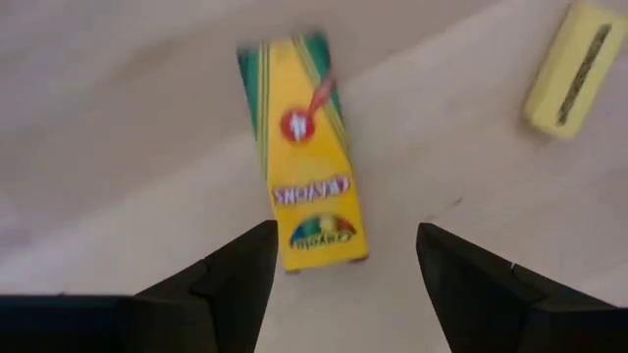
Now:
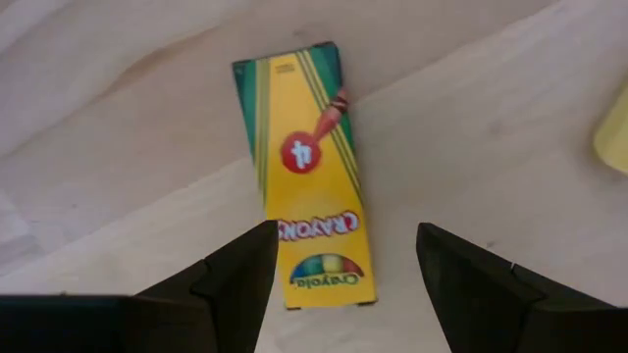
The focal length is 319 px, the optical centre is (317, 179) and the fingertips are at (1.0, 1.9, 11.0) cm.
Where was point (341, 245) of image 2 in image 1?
[335, 205]
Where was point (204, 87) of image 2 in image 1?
[210, 73]
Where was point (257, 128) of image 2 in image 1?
[259, 105]
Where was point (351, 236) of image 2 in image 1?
[344, 196]
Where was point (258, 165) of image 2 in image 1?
[260, 136]
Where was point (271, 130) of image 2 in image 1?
[271, 106]
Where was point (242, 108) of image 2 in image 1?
[245, 87]
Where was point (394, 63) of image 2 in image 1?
[371, 51]
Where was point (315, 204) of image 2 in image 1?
[311, 170]
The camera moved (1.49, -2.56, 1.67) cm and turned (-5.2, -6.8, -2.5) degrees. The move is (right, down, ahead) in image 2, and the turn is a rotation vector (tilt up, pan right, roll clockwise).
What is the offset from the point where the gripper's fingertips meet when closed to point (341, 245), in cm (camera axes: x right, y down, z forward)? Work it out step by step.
Match in image 1: (335, 205)
Lens distortion: small
Corrected for the turn = (335, 205) rotated by (5.2, 6.8, 2.5) degrees = (373, 178)
Parallax in y = 178 - 245 = -67 px
Pixels from centre = 178 - 179 = -1 px
Depth = (focal length · move down - pixels from centre · move ahead) / parallax = (319 · (-2.56) - (-1) · 1.67) / (-67) = (-816.64 - (-1.67)) / (-67) = -814.97 / (-67) = 12.2 cm
Right of the camera = (x - centre x) · depth / focal length = (341 - 317) · 12.2 / 319 = 0.9 cm
Down from the camera = (y - centre y) · depth / focal length = (245 - 179) · 12.2 / 319 = 2.5 cm
From the fingertips = (right, down, depth) - fingertips = (0.9, 2.5, 12.2) - (1.0, 1.9, 11.0) = (-0.1, 0.6, 1.2) cm
Between the fingers? maybe
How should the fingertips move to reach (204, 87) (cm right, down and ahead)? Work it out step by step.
Match in image 1: (210, 73)
Lens distortion: small
Corrected for the turn = (210, 73) rotated by (5.2, 6.8, 2.5) degrees = (253, 40)
Parallax in x = 253 - 204 = 49 px
Pixels from centre = 253 - 317 = -64 px
Depth = (focal length · move right - pixels from centre · move ahead) / parallax = (319 · 1.49 - (-64) · 1.67) / 49 = (475.31 - (-106.88)) / 49 = 582.19 / 49 = 11.9 cm
Right of the camera = (x - centre x) · depth / focal length = (204 - 317) · 11.9 / 319 = -4.2 cm
Down from the camera = (y - centre y) · depth / focal length = (87 - 179) · 11.9 / 319 = -3.4 cm
From the fingertips = (right, down, depth) - fingertips = (-4.2, -3.4, 11.9) - (1.0, 1.9, 11.0) = (-5.2, -5.3, 0.9) cm
Between the fingers? no
